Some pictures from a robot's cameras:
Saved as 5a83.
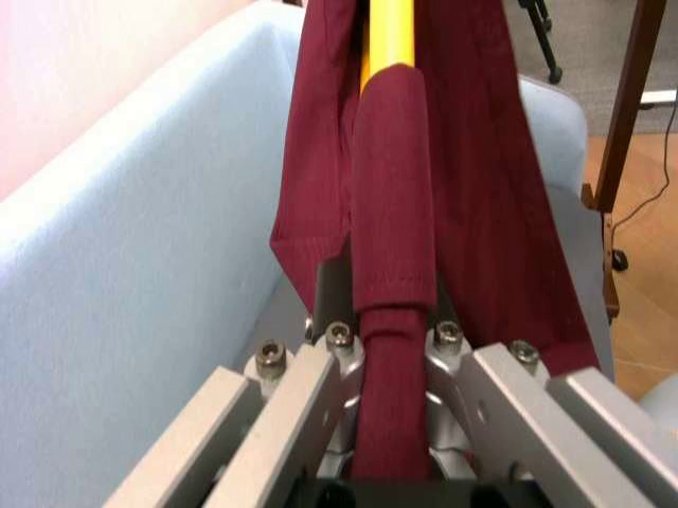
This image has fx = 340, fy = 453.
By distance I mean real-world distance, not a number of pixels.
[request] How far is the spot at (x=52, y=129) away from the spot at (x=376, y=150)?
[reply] 63.2 cm.
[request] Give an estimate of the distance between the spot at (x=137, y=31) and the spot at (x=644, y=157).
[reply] 150.6 cm.
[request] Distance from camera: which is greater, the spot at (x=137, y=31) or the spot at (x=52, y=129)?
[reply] The spot at (x=137, y=31).
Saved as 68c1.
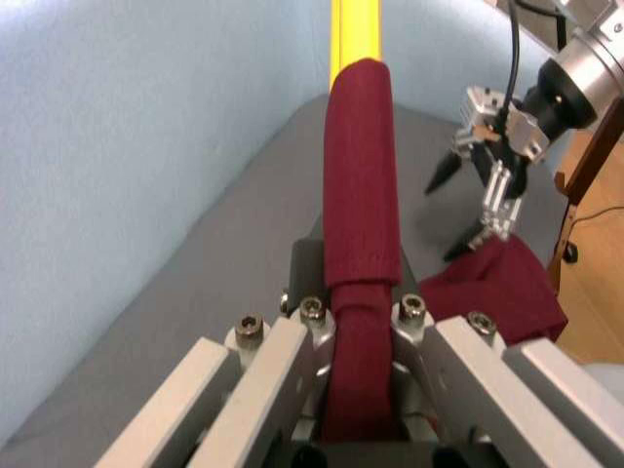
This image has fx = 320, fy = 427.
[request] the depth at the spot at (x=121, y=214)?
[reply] 53.3 cm.
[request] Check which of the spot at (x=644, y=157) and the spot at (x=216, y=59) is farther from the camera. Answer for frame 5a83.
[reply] The spot at (x=644, y=157).
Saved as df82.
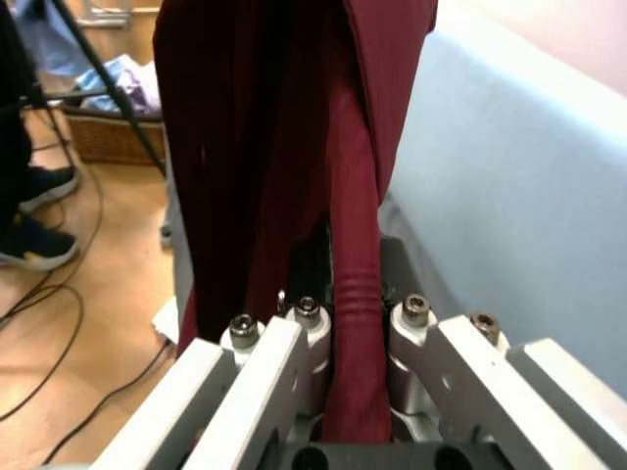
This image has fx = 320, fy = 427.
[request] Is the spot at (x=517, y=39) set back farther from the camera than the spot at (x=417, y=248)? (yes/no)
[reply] No.
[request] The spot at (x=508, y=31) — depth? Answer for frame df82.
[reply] 62.5 cm.
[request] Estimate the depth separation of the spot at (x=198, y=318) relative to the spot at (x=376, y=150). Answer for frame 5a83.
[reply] 49.5 cm.
